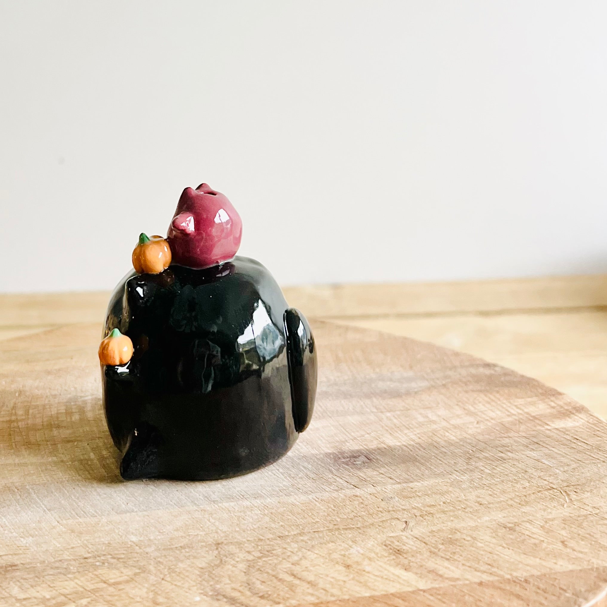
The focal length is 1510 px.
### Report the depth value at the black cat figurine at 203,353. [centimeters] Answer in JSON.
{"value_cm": 40.3}

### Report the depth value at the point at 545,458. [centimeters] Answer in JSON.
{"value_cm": 41.6}

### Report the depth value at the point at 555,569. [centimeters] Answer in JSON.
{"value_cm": 36.3}

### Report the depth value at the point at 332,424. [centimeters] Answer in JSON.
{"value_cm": 44.5}

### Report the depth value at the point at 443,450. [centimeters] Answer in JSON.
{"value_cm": 42.4}

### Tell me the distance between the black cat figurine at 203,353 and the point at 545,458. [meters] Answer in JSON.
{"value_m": 0.100}

